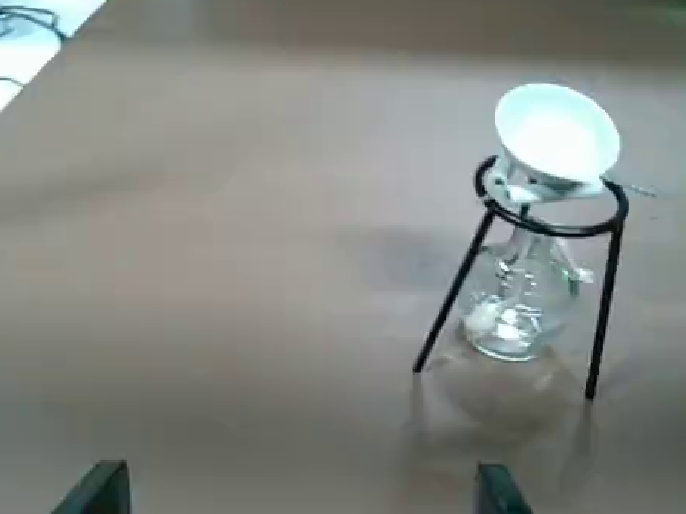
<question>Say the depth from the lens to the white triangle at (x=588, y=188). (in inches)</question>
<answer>I'd estimate 11.8 inches.</answer>
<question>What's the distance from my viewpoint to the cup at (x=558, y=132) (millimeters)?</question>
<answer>The depth is 310 millimeters.</answer>
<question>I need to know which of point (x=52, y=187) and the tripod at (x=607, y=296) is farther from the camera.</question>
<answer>It would be point (x=52, y=187).</answer>
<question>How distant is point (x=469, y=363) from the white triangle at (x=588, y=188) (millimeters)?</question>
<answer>About 144 millimeters apart.</answer>
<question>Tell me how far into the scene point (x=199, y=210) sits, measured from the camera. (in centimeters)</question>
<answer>Somewhere near 50.5 centimeters.</answer>
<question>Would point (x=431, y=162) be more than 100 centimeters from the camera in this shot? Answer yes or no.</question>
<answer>No.</answer>
